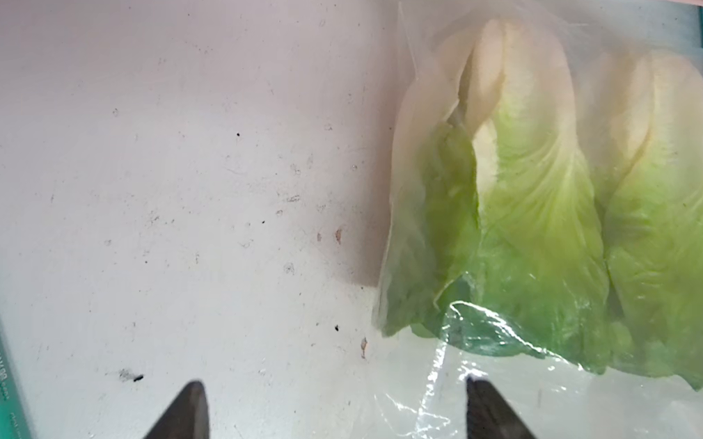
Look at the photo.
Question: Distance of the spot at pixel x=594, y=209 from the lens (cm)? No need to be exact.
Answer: 25

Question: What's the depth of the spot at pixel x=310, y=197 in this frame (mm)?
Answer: 286

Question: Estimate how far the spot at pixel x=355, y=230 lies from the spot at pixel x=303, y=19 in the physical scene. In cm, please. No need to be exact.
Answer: 13

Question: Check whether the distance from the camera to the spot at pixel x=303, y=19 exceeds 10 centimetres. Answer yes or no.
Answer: yes

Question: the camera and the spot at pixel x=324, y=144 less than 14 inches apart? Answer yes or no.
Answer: yes

